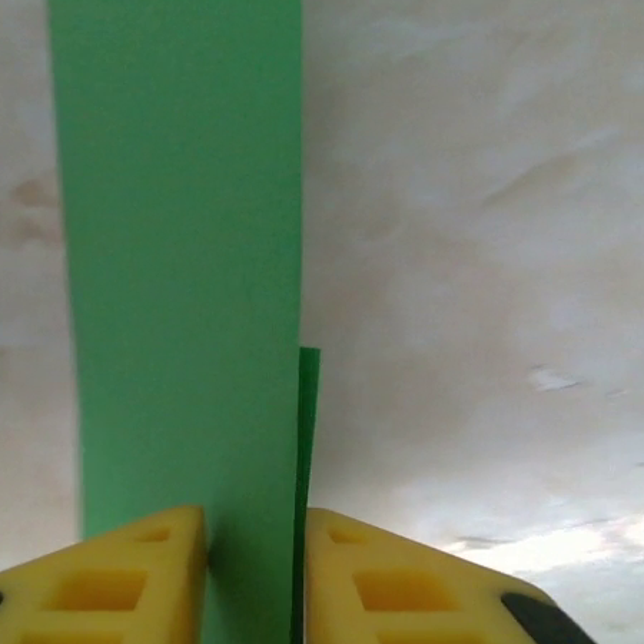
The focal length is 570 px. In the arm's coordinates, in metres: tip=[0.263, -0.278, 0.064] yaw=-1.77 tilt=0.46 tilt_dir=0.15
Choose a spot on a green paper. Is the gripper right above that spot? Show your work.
Green paper: at (176, 75)
Where the gripper would land: (284, 456)
Offset right in the image ≈ -0.025 m
Offset up in the image ≈ 0.095 m
Image right, in the arm's axes = (cos(yaw), sin(yaw)) = (cos(-1.77), sin(-1.77)) = (-0.198, -0.980)
Image up, in the arm's axes = (-sin(yaw), cos(yaw)) = (0.980, -0.198)
Move = offset right * image right + offset up * image up = -0.025 * (-0.198, -0.980) + 0.095 * (0.980, -0.198) = (0.098, 0.006) m
Goal = tip + move = (0.263, -0.278) + (0.098, 0.006) = (0.361, -0.272) m
Distance to move = sqrt(0.098^2 + 0.006^2) = 0.098 m
Lined up (within 0.02 m)? 0.098 >= 0.02, so no
